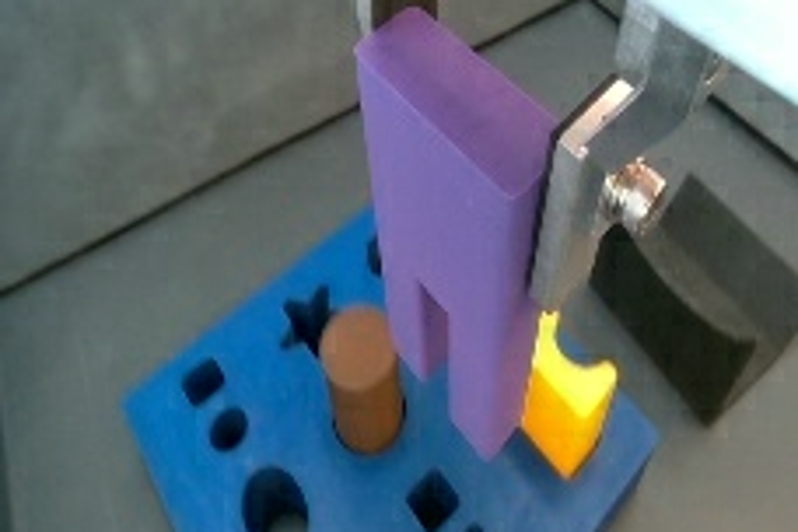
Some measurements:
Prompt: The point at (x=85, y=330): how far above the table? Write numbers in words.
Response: zero millimetres

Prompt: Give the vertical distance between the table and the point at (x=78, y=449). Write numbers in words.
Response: zero millimetres

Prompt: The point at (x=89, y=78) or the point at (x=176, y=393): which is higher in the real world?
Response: the point at (x=89, y=78)

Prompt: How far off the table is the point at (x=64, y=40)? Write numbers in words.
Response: ninety-six millimetres

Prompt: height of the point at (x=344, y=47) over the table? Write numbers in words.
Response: thirty-nine millimetres

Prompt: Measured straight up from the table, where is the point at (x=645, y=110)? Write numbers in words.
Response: two hundred seventy millimetres

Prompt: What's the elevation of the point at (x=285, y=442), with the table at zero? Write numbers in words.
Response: fifty millimetres

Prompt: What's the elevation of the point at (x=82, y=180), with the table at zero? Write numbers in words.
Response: thirty-four millimetres

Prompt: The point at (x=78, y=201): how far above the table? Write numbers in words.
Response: twenty-six millimetres

